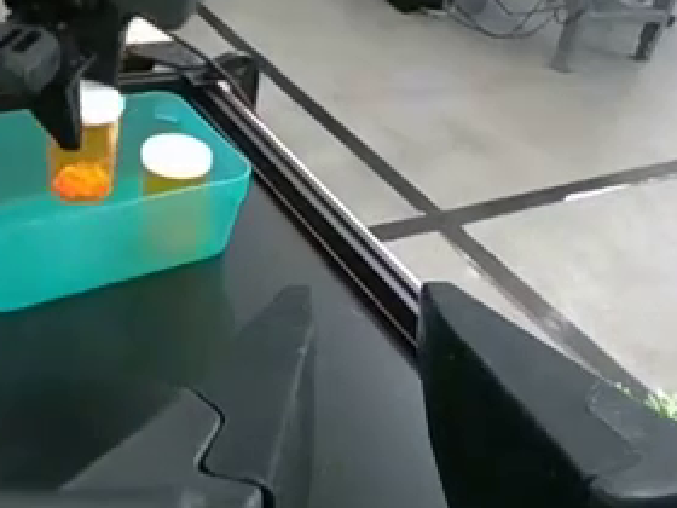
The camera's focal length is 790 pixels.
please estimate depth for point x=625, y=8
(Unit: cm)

324.9

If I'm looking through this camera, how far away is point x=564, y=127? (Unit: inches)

109.4

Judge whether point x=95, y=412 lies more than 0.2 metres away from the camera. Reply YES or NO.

YES

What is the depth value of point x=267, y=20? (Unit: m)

3.096

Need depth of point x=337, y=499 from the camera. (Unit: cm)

40.0

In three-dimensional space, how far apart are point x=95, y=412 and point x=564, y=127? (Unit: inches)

102.0

